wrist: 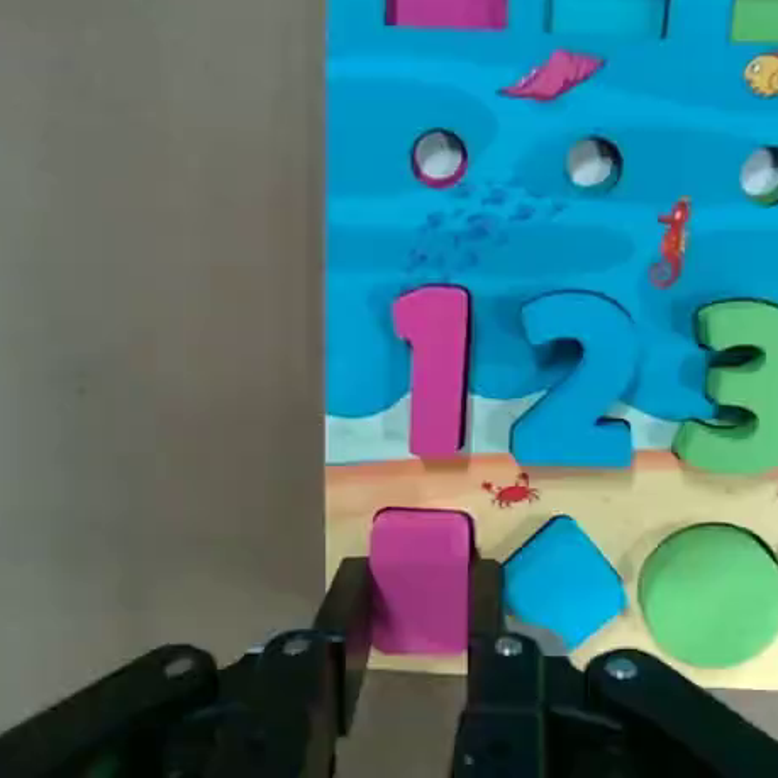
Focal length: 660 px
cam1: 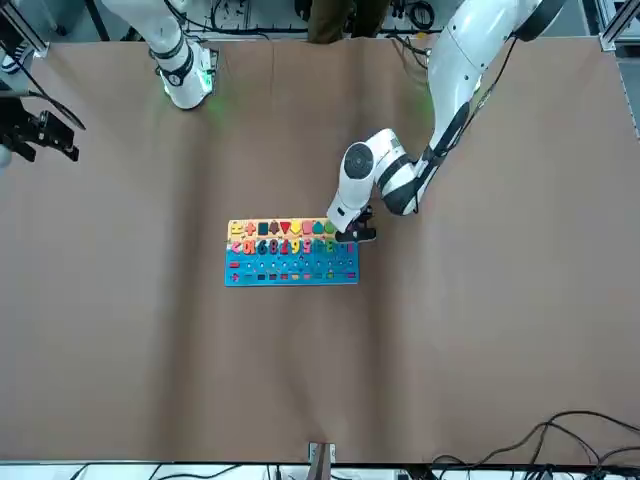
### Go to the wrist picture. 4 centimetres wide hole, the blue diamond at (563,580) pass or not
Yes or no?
Yes

